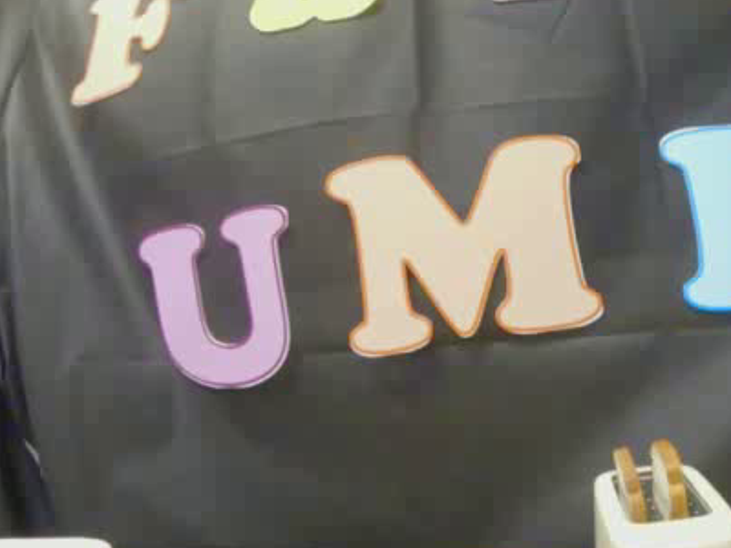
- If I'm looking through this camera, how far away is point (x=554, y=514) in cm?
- Around 72.7 cm
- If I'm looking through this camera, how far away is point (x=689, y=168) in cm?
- Around 75.7 cm
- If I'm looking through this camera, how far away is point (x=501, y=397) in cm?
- Around 77.0 cm
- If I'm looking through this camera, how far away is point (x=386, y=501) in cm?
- Around 77.9 cm
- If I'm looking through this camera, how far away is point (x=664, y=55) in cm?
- Around 78.7 cm
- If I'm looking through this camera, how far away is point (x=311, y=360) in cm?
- Around 82.6 cm
